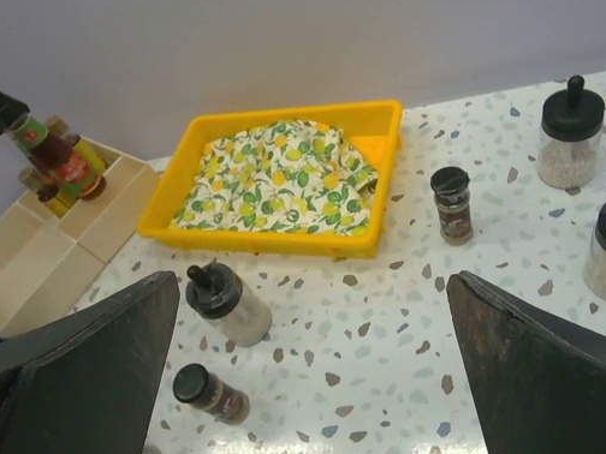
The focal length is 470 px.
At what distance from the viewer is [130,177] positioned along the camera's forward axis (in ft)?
2.692

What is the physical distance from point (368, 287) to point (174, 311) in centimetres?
46.3

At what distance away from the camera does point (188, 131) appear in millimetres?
812

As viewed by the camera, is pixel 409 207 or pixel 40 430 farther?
pixel 409 207

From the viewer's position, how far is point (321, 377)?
21.63 inches

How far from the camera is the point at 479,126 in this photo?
680 millimetres

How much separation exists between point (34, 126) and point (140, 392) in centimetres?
67.2

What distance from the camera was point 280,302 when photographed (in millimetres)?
627

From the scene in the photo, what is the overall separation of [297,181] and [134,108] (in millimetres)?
381

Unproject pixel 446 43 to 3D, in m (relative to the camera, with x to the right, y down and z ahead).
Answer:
(0.210, -0.269, 0.683)

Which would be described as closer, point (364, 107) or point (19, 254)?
point (364, 107)

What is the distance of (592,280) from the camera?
48.2 centimetres

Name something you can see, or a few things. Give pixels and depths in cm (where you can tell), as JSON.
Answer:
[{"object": "clear knob-capped jar", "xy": [227, 304]}, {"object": "brown spice jar", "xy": [209, 393], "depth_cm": 48.4}]

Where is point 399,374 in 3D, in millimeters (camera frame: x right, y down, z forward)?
(107, 163, 520)

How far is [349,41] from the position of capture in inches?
27.41

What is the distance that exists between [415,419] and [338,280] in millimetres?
196

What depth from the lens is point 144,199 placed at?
2.620 feet

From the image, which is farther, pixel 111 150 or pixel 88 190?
pixel 111 150
